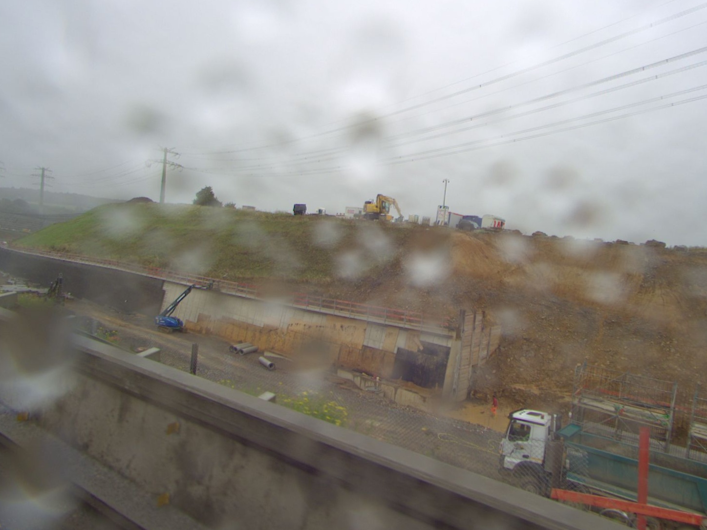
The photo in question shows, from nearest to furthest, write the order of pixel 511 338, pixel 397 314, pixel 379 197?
1. pixel 397 314
2. pixel 511 338
3. pixel 379 197

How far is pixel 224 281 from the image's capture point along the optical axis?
57878 mm

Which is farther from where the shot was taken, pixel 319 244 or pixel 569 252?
pixel 319 244

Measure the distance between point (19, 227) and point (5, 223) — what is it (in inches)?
11.4

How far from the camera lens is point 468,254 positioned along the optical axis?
52128 mm

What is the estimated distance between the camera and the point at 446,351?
1516 inches

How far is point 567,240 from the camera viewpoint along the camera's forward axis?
57.0 metres

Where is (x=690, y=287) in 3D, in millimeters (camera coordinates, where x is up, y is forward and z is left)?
(-2261, 47665, -34488)

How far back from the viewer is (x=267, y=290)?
57.8 meters

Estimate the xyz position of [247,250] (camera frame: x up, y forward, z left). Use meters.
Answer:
(2.00, 70.15, 15.13)

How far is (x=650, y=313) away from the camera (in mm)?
44944

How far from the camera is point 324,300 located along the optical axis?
168 ft

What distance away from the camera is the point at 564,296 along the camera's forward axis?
2001 inches

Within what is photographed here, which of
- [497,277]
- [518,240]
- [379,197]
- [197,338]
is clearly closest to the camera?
[497,277]

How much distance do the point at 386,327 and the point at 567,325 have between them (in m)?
19.2

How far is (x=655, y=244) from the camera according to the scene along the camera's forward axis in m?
54.3

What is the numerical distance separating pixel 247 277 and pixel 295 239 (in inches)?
381

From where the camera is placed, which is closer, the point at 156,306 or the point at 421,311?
the point at 421,311

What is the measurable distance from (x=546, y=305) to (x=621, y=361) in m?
10.3

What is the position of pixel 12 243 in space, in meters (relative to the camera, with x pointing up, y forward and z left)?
(0.51, 12.50, 8.50)

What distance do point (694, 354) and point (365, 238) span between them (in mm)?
36702

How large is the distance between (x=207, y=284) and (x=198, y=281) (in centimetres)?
216
